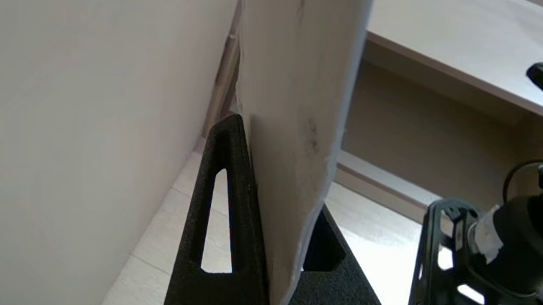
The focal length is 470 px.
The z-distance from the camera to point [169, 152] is 34.2 in.
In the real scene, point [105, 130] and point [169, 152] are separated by 14.6 in, point to point.
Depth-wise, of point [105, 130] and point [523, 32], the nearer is point [105, 130].
